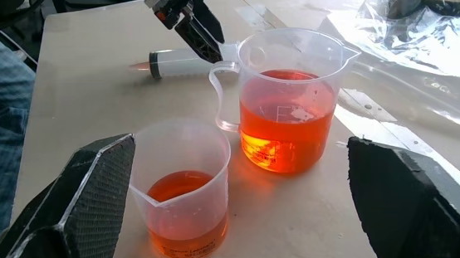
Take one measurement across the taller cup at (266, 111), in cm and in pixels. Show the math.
Physical span ≈ 13.0 cm
Edges: (249, 158), (297, 28)
Apparent span = √((297 - 249)² + (158 - 28)²) = 139 px
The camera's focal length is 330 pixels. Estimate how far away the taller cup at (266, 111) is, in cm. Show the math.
Distance from the camera = focal length × physical span / apparent span = 330 × 13.0 / 139 = 30.9 cm
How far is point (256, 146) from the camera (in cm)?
30.3
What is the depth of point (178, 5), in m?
0.37
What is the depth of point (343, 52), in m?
0.28
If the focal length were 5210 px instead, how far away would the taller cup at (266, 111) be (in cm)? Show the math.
Distance from the camera = focal length × physical span / apparent span = 5210 × 13.0 / 139 = 487.3 cm
